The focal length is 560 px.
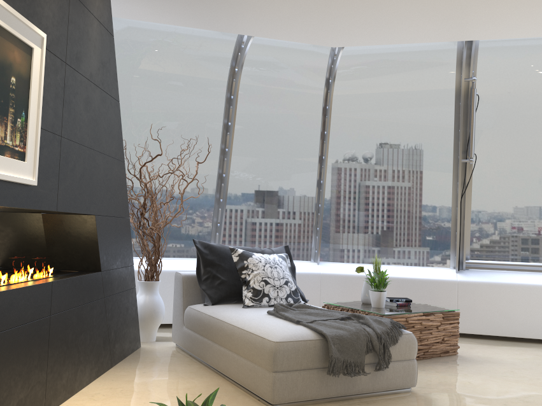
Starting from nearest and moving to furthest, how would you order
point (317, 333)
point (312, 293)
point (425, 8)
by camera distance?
1. point (317, 333)
2. point (425, 8)
3. point (312, 293)

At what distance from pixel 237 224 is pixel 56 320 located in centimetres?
361

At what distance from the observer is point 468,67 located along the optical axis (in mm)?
6084

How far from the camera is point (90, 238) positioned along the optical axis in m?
3.97

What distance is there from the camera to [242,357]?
3.86 m

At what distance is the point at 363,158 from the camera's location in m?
6.74

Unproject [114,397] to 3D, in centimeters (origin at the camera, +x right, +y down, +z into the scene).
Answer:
(-100, 124, 362)

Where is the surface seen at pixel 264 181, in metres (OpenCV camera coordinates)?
(-0.08, -0.26, 6.76)

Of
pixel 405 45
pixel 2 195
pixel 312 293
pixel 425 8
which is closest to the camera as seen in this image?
pixel 2 195

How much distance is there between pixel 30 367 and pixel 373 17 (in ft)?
11.9

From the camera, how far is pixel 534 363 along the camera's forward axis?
5.03 meters

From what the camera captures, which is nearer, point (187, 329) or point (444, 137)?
point (187, 329)

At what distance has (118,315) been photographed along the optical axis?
14.7ft

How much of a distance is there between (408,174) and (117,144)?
11.9 ft

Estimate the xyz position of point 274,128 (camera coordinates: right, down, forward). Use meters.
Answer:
(0.04, -0.88, 6.63)

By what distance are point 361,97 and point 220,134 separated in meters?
1.70

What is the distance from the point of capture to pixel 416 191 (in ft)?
21.8

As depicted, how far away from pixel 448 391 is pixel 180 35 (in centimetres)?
424

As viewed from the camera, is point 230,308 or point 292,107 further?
point 292,107

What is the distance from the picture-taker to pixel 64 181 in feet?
11.1

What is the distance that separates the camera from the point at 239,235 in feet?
22.5

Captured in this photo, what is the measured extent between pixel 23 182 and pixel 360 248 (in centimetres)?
483
